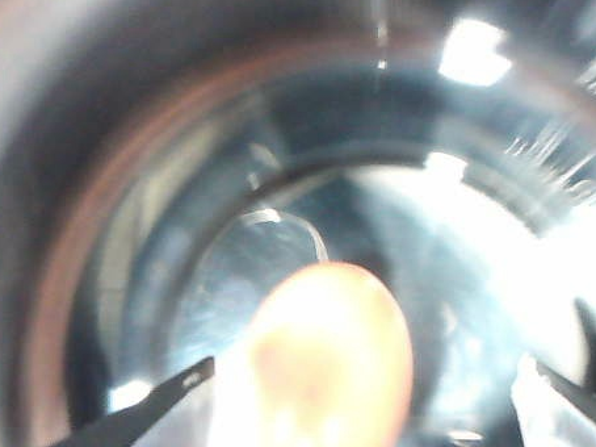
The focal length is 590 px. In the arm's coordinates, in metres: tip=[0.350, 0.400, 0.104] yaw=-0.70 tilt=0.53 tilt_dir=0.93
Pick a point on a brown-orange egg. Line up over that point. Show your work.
Brown-orange egg: pixel (326, 383)
Where the gripper would land: (369, 371)
Gap right in the picture ≈ -0.009 m
Gap up in the picture ≈ -0.003 m
Picture right, in the arm's axes = (cos(yaw), sin(yaw)) = (cos(-0.70), sin(-0.70)) = (0.765, -0.644)
Picture up, in the arm's axes = (-sin(yaw), cos(yaw)) = (0.644, 0.765)
Move = gap right · picture right + gap up · picture up = -0.009 · (0.765, -0.644) + (-0.003) · (0.644, 0.765) = (-0.009, 0.004) m
Goal = tip + move = (0.350, 0.400) + (-0.009, 0.004) = (0.341, 0.404) m
Distance to move = √((-0.009)² + 0.004²) = 0.010 m
Lined up already (within 0.02 m)? 0.010 < 0.02, so yes
